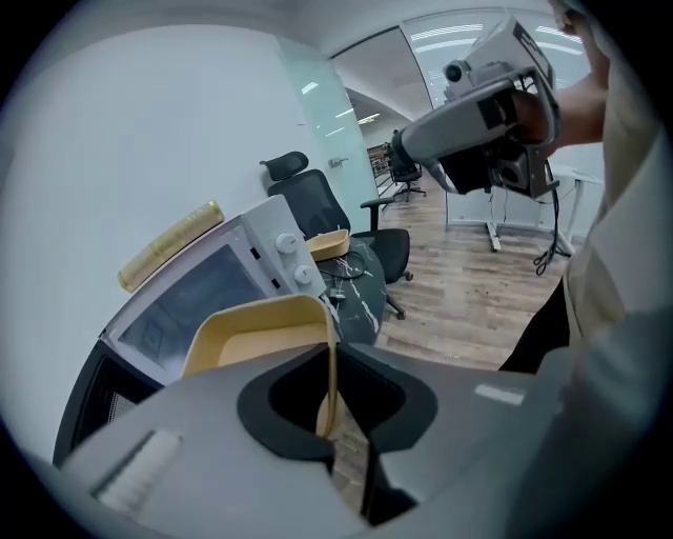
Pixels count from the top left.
Operator: Estimate depth: the spot at pixel column 292, row 271.
Robot: around 309 mm
Operator: The spot at pixel column 374, row 185 — depth?
Robot: around 1882 mm
Operator: Which is the closer of the two, the spot at pixel column 450, row 221 or the spot at pixel column 205, row 341?
Robot: the spot at pixel column 205, row 341
Operator: Camera-to-spot at pixel column 419, row 198 range?
Robot: around 2535 mm
